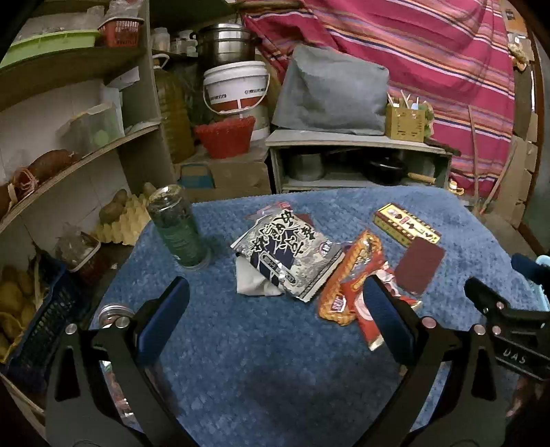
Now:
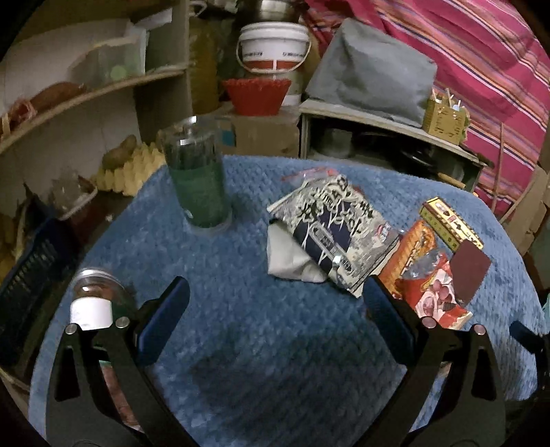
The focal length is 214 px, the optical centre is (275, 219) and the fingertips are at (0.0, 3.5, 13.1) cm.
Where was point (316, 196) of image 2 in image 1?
[264, 231]
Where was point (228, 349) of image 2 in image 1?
[214, 349]
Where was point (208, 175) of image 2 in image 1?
[184, 228]
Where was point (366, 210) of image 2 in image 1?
[307, 234]
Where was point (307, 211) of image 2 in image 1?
[257, 243]
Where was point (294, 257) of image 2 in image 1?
[253, 278]
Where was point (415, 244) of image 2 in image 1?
[360, 252]
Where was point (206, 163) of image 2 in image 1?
[181, 219]
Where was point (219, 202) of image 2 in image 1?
[197, 245]
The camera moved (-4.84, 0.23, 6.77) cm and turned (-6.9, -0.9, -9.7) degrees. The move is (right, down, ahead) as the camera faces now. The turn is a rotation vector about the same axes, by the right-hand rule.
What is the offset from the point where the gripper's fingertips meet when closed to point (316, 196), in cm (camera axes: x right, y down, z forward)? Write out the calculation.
In image 1: (264, 231)
Lens distortion: small
Corrected for the turn = (264, 231) rotated by (6.9, 0.9, 9.7) degrees = (268, 204)
Shift in x = 268 - 316 = -48 px
Pixels from centre = 268 - 275 = -7 px
Depth = (focal length * move right - pixels from centre * move ahead) / shift = (214 * (-4.84) - (-7) * 6.77) / (-48) = (-1035.76 - (-47.39)) / (-48) = -988.37 / (-48) = 20.6 cm
Right of the camera: about 4.1 cm
Down from the camera: about -2.3 cm
Offset = (right, down, depth) - fingertips = (4.1, -2.3, 20.6) - (0.0, 3.5, 13.1) = (4.1, -5.8, 7.5) cm
Would the fingertips close on that exact spot? no
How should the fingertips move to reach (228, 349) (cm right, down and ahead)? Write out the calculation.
In image 1: (214, 349)
Lens distortion: too large to triangulate
Depth by eye: about 14.6 cm
Right of the camera: about -3.7 cm
Down from the camera: about 10.5 cm
Offset = (right, down, depth) - fingertips = (-3.7, 10.5, 14.6) - (0.0, 3.5, 13.1) = (-3.7, 7.0, 1.5) cm
Would the fingertips close on that exact spot? no
